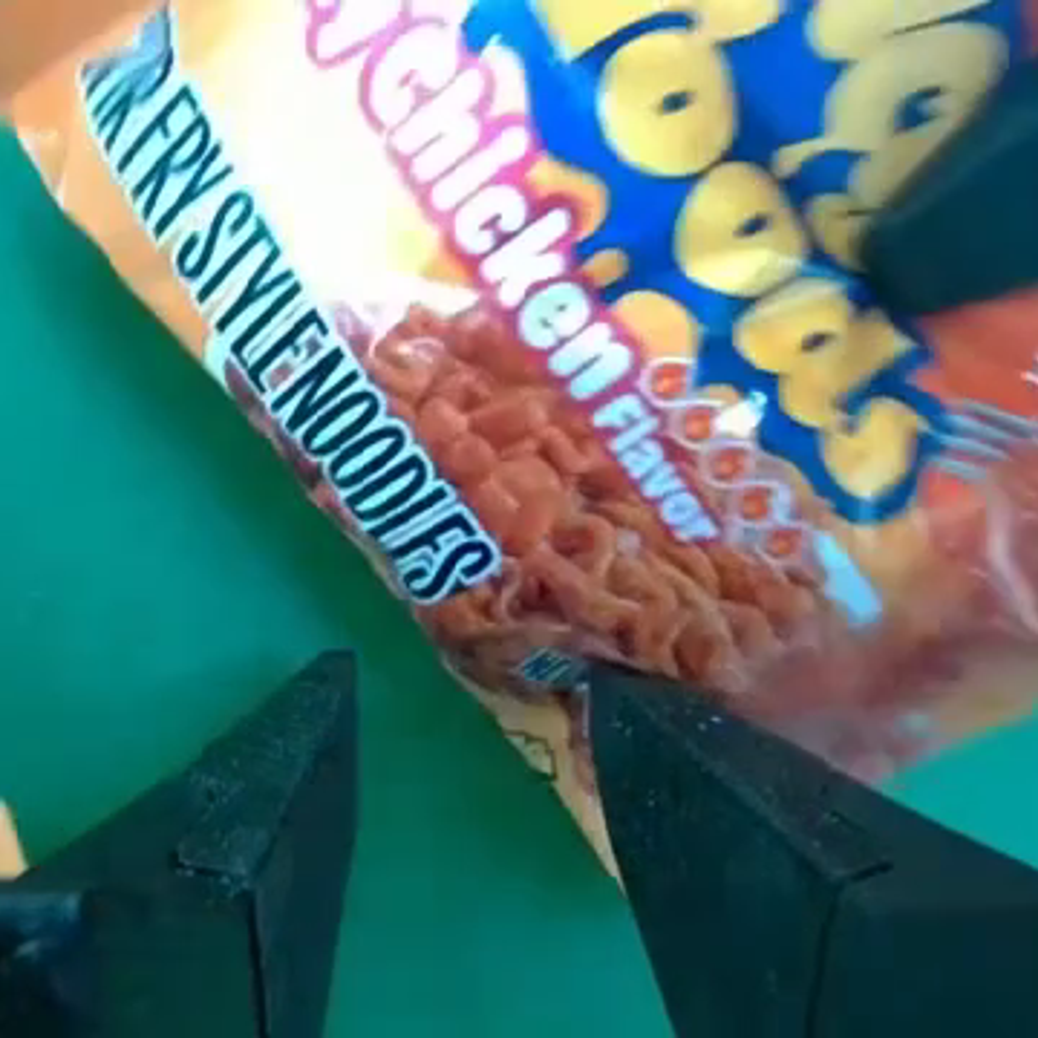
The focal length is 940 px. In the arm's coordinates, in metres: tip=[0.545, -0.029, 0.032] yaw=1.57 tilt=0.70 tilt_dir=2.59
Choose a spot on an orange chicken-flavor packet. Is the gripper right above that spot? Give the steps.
Orange chicken-flavor packet: pixel (621, 376)
Going straight down, the gripper lands at: (480, 691)
Error right in the picture ≈ 0.001 m
Error up in the picture ≈ 0.029 m
Picture right, in the arm's axes = (cos(yaw), sin(yaw)) = (cos(1.57), sin(1.57)) = (0.001, 1.000)
Picture up, in the arm's axes = (-sin(yaw), cos(yaw)) = (-1.000, 0.001)
Move = error right × picture right + error up × picture up = 0.001 × (0.001, 1.000) + 0.029 × (-1.000, 0.001) = (-0.029, 0.001) m
Target = tip + move = (0.545, -0.029) + (-0.029, 0.001) = (0.516, -0.028) m
Length of the move = √((-0.029)² + 0.001²) = 0.029 m
Lined up (within 0.02 m)? 0.029 ≥ 0.02, so no
